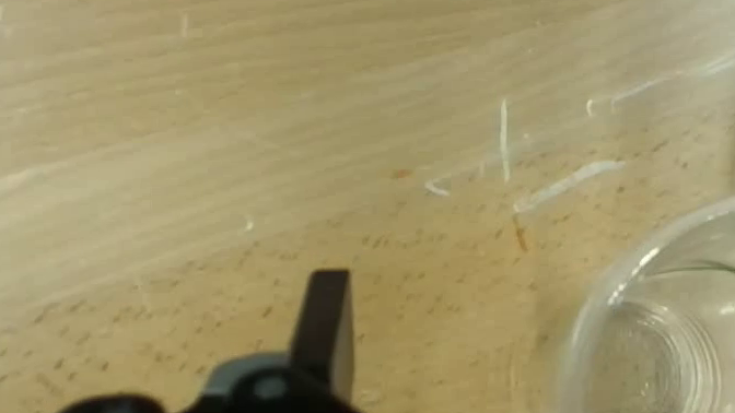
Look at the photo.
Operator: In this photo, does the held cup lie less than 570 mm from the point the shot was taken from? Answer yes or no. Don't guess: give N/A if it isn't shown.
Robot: N/A
Operator: Point to the close cup. Don't guess: give N/A if it isn't shown.
Robot: x=678, y=367
